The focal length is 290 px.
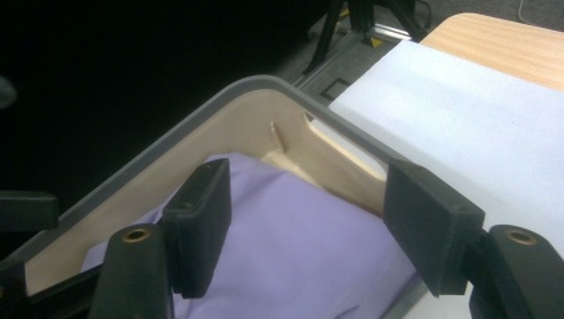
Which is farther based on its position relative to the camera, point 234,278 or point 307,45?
point 307,45

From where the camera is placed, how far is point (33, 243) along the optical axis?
0.207m

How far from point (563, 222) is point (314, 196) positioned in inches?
6.50

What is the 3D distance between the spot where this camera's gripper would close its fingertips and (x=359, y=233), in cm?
10.1

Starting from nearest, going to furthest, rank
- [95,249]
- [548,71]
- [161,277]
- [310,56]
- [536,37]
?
1. [161,277]
2. [95,249]
3. [548,71]
4. [536,37]
5. [310,56]

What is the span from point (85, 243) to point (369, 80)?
307 mm

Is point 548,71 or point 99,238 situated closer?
point 99,238

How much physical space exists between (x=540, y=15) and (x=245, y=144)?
1436 millimetres

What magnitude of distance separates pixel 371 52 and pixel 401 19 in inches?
6.88

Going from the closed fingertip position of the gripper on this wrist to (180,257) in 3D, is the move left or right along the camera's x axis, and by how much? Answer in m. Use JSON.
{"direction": "left", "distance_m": 0.033}

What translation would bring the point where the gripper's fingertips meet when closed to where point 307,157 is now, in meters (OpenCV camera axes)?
(0.015, -0.008, 0.150)

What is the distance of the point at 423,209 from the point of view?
78 millimetres

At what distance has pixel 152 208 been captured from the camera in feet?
0.822

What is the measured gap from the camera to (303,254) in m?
0.211

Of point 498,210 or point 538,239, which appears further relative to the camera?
point 498,210

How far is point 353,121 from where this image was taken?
0.290 m

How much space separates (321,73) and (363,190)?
1200 mm

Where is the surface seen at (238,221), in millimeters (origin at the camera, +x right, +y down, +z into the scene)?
(-35, 51, 237)

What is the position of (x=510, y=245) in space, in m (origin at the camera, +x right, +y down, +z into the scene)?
(0.049, 0.018, 0.061)

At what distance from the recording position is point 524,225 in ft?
0.642

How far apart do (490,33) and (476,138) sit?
166 mm

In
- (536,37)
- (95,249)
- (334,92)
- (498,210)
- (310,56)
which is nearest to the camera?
(498,210)

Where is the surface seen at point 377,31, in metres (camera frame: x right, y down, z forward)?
(0.442, -0.594, 1.333)

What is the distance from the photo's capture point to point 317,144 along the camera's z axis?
0.767 feet

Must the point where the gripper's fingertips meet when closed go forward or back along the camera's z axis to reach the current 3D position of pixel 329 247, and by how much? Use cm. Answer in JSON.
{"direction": "forward", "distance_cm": 9.1}

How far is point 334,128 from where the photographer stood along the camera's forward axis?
19.0cm

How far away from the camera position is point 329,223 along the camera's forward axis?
0.693 feet
